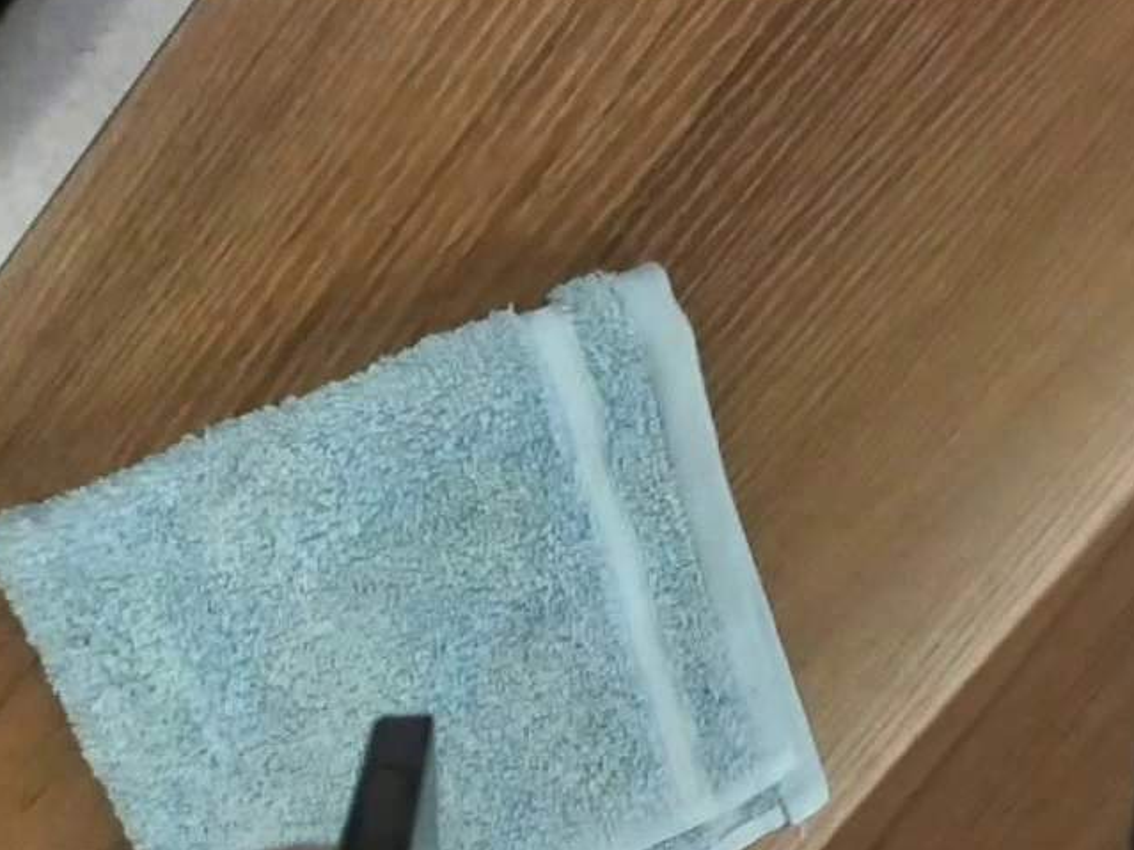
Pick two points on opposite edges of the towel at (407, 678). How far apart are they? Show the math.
Real size ~ 17.3 cm
Endpoints: (110, 802), (745, 538)
Size in the image = sqrt((745 - 110)**2 + (802 - 538)**2) = 688 px
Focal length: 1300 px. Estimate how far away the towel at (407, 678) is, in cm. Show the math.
Distance from the camera = focal length * real size / size in the image = 1300 * 17.3 / 688 = 32.7 cm
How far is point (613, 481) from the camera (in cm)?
32.9
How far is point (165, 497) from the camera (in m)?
0.30
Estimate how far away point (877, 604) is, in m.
0.37
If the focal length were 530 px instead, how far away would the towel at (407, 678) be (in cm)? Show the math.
Distance from the camera = focal length * real size / size in the image = 530 * 17.3 / 688 = 13.3 cm
